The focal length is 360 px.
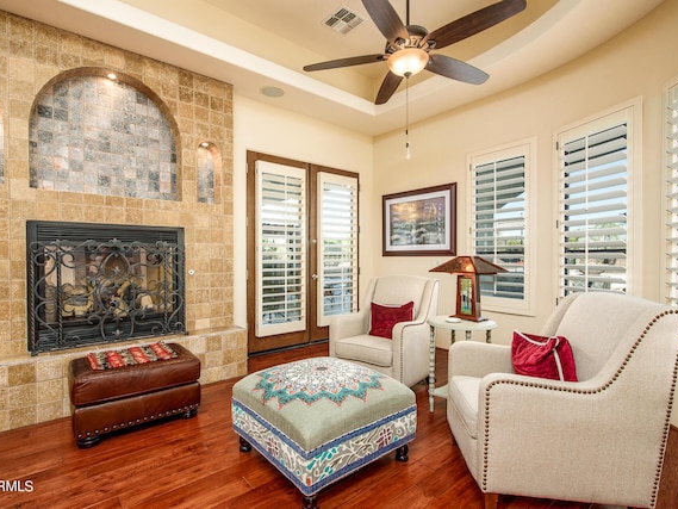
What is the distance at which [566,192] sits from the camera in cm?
327

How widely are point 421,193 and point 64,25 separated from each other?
389 centimetres

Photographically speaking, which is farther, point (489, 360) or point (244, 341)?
point (244, 341)

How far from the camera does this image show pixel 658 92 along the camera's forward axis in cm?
259

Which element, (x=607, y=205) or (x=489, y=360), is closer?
(x=489, y=360)

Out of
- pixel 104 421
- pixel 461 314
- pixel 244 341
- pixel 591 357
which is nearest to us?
pixel 591 357

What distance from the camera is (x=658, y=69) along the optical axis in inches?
102

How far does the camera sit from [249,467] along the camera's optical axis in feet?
6.58

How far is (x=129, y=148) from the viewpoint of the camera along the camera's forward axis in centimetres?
326

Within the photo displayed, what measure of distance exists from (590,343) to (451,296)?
2478mm

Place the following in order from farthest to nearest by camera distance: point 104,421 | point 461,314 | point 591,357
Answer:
point 461,314 > point 104,421 > point 591,357

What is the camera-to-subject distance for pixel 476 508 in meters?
1.71

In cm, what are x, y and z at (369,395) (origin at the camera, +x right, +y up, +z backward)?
(16, -76, -192)

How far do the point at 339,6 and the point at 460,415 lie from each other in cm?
363

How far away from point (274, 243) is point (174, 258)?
4.07 feet

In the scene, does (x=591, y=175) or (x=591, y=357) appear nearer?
(x=591, y=357)

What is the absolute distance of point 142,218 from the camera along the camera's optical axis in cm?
317

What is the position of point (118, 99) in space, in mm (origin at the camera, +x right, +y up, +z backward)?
(-2011, 1411, -3190)

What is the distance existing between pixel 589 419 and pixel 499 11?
83.3 inches

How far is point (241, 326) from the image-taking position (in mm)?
3976

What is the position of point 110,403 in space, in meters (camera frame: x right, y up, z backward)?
(-1.48, -0.96, -2.26)

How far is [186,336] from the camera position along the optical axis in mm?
3238

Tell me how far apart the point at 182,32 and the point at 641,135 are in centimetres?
371
